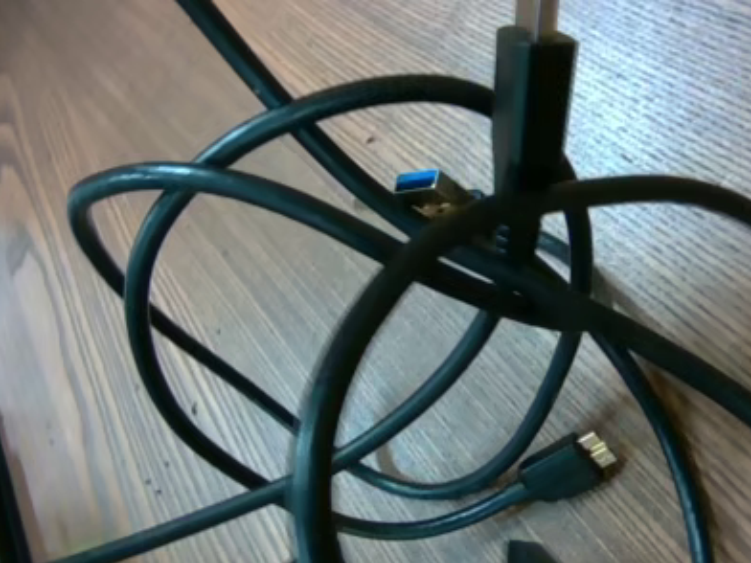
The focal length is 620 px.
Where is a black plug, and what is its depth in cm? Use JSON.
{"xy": [569, 468], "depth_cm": 17.8}
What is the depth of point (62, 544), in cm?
38.8
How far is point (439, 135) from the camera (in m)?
0.24
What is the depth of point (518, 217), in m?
0.11
